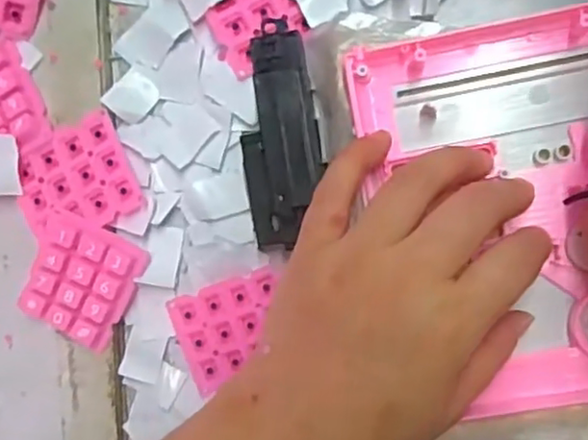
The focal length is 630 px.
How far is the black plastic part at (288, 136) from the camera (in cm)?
29.2
